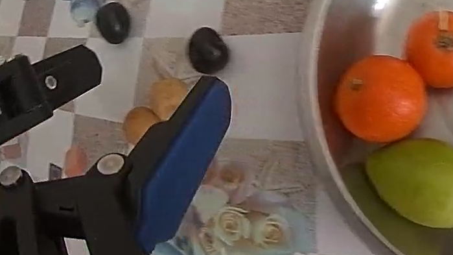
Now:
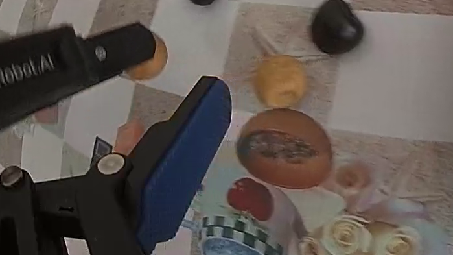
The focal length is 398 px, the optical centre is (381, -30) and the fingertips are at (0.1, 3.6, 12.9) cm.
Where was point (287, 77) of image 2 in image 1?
[171, 94]
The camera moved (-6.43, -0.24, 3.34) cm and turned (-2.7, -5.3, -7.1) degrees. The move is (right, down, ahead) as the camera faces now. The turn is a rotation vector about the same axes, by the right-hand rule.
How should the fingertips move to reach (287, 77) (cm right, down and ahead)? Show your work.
Same point in image 1: (171, 94)
Lens distortion: too large to triangulate
Depth by eye ≈ 17.6 cm
Right of the camera ≈ -4.4 cm
Down from the camera ≈ 4.9 cm
From the fingertips = (right, down, depth) − fingertips = (-4.4, 4.9, 17.6) − (0.1, 3.6, 12.9) = (-4.5, 1.3, 4.7) cm
Between the fingers? no
